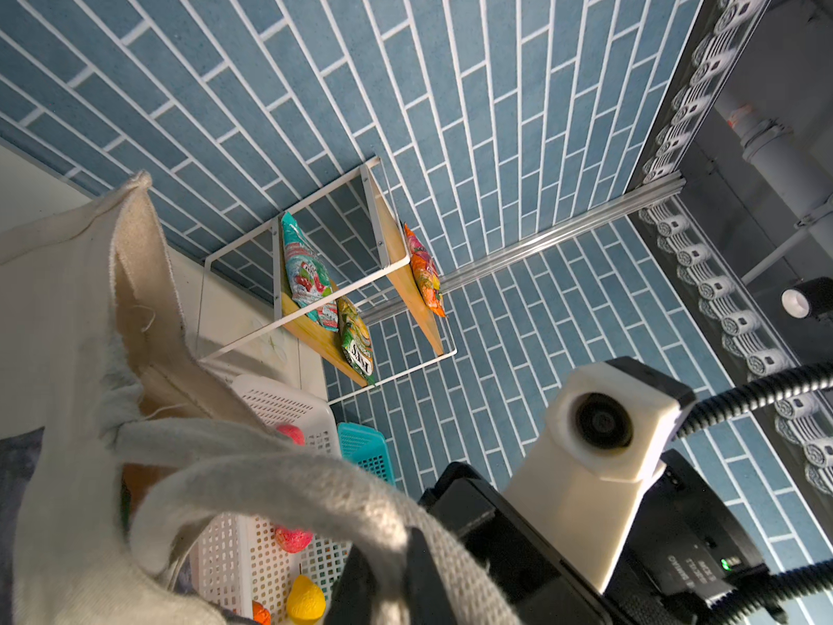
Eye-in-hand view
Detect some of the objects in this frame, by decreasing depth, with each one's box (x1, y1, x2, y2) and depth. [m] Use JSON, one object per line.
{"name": "teal plastic basket", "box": [337, 423, 395, 485], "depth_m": 0.879}
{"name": "green snack bag", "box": [337, 296, 375, 384], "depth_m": 0.670}
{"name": "orange snack bag", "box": [403, 223, 446, 317], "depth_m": 0.641}
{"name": "green snack bag", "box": [281, 213, 338, 330], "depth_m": 0.546}
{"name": "white metal shelf rack", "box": [200, 157, 457, 403], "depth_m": 0.484}

